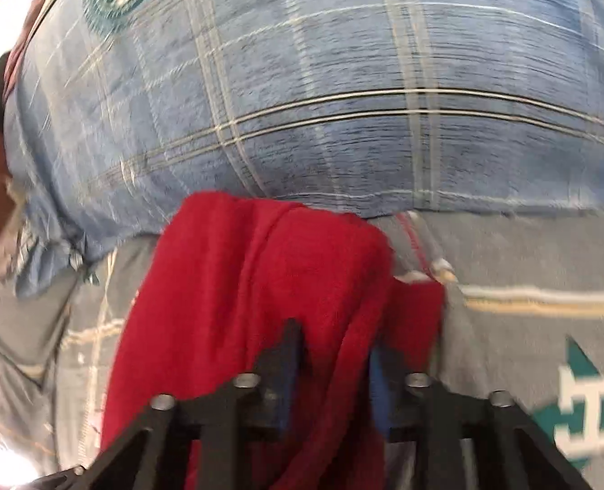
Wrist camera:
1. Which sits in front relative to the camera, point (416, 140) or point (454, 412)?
point (454, 412)
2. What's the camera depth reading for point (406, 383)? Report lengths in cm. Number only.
6.9
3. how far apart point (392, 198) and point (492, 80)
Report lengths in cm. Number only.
12.9
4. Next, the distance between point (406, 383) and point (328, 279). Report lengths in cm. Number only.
5.2
